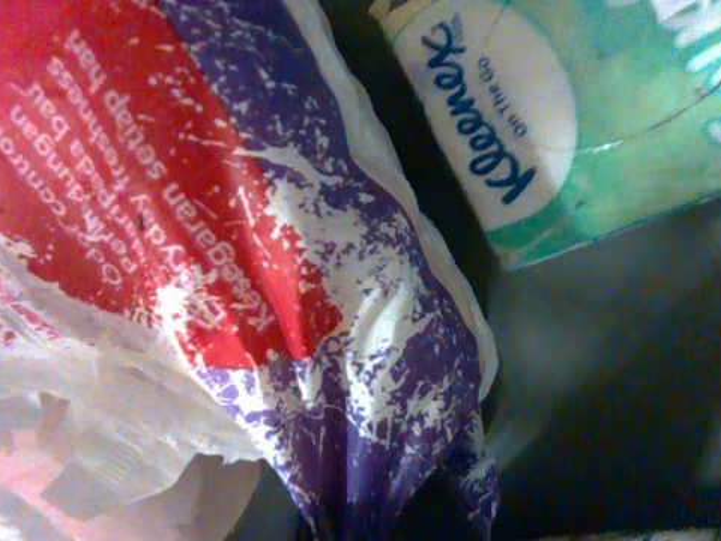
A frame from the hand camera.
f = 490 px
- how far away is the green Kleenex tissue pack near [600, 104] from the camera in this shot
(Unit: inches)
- Seen from the camera, the green Kleenex tissue pack near [600, 104] lies at a depth of 2.5 inches.
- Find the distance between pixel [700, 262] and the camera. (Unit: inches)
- From where the picture was taken, pixel [700, 262] is about 3.9 inches away.
